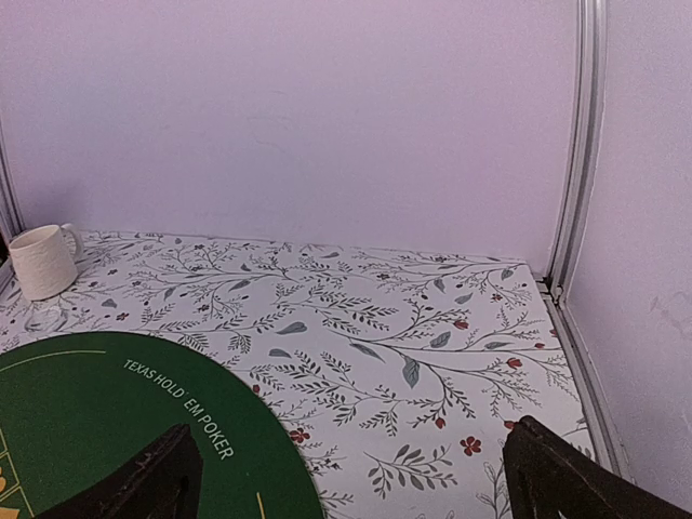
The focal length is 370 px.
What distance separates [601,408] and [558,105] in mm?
354

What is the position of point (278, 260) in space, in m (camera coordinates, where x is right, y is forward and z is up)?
(-0.097, 0.507, -0.003)

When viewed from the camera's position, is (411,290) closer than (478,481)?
No

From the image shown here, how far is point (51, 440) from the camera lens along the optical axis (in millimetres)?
214

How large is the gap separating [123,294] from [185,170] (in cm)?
22.4

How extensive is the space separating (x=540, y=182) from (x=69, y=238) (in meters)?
0.708

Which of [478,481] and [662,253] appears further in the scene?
[662,253]

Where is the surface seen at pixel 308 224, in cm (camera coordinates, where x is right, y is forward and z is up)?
(-5.8, 53.9, 4.9)

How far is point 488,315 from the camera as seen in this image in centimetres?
37.7

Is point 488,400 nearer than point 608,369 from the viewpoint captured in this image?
Yes

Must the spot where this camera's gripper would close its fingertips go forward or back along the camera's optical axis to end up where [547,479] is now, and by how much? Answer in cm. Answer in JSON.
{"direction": "back", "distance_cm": 2.3}

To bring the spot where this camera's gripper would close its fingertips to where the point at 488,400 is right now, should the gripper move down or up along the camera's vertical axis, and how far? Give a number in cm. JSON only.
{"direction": "down", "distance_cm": 6.5}

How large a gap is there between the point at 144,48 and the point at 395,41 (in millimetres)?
392

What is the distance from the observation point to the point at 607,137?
344 millimetres

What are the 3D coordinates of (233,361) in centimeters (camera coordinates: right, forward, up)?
(-10.7, 32.3, -9.7)

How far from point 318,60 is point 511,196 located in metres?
0.311

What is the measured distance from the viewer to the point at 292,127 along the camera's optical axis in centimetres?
47.9

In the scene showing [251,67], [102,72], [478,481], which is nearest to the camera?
[478,481]

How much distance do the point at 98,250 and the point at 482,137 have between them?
2.117 ft

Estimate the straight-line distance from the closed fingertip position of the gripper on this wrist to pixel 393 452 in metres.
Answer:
0.168

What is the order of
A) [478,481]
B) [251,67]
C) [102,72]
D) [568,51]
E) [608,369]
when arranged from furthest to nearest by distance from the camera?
1. [102,72]
2. [251,67]
3. [568,51]
4. [608,369]
5. [478,481]

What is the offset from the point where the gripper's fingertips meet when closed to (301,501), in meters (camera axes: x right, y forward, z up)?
(-0.031, 0.106, -0.103)

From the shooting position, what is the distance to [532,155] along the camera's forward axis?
42.4cm

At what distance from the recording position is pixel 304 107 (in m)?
0.463

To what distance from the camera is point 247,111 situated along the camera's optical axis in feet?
1.578

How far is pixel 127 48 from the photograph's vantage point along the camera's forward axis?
1.522 ft

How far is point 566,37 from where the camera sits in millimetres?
345
